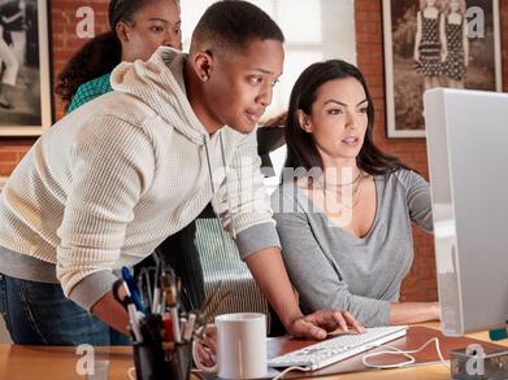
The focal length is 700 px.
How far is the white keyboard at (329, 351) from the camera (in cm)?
103.4
